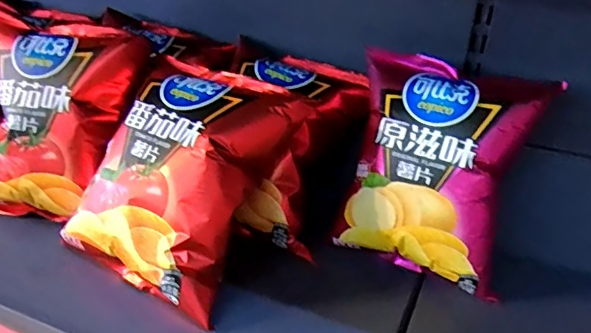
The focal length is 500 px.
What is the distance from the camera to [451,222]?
1.270 feet

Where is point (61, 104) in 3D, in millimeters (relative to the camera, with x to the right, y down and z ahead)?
(-195, -52, 417)

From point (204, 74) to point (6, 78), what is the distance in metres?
0.171

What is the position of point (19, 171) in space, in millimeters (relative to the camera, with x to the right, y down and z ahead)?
(-239, 4, 433)

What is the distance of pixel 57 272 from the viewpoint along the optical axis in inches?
16.52

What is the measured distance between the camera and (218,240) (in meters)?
0.358

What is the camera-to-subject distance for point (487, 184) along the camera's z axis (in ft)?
1.260

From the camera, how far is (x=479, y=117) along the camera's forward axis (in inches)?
14.90

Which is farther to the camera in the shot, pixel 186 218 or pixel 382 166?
pixel 382 166

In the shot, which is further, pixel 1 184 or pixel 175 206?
pixel 1 184

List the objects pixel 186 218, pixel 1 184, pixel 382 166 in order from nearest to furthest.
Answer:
pixel 186 218 < pixel 382 166 < pixel 1 184

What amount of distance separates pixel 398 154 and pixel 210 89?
15.6 cm

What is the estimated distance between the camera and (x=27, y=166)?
1.419 feet

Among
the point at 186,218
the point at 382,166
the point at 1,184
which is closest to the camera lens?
the point at 186,218

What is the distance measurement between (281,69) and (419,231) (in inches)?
7.45

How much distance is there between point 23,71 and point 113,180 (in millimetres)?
133

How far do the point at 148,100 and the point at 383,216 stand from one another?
0.210 metres

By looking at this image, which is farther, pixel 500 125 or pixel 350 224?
pixel 350 224

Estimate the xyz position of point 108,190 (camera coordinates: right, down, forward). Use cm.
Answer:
(-14.2, 1.8, 37.9)

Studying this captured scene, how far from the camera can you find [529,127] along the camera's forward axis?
1.294ft

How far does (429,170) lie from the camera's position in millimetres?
387

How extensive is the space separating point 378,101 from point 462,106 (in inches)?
2.62

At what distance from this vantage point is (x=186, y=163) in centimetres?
35.6
